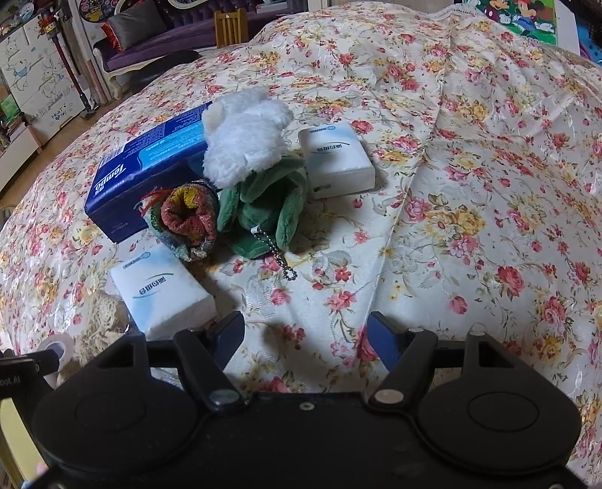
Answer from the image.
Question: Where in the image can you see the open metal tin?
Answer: This photo doesn't show any open metal tin.

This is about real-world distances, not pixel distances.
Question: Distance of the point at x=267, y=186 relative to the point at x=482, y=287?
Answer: 6.2 in

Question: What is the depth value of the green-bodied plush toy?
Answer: 5.3 in

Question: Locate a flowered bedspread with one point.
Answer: x=470, y=158

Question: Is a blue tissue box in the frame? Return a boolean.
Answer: True

